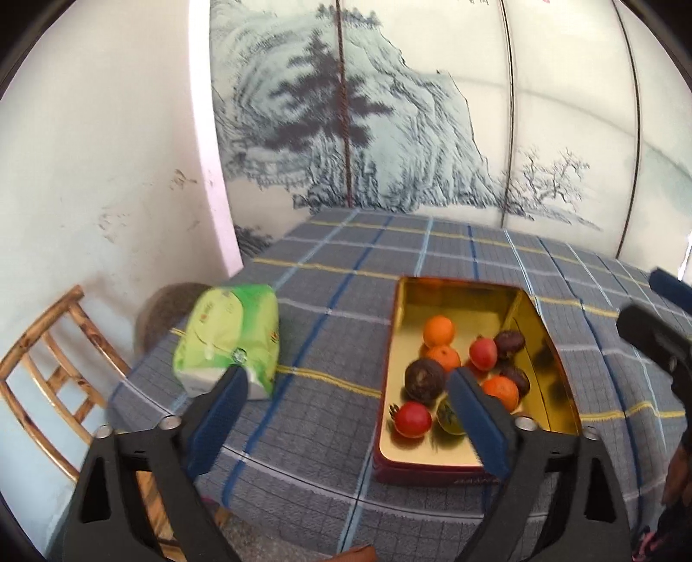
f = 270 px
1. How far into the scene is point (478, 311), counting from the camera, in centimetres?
~33.6 centimetres
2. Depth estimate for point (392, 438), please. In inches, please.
~8.1 inches
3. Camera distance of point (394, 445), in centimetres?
~19.9 centimetres
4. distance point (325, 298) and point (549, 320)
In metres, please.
~0.344 metres
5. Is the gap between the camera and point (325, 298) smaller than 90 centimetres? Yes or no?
yes
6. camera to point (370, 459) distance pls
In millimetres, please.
~189 millimetres
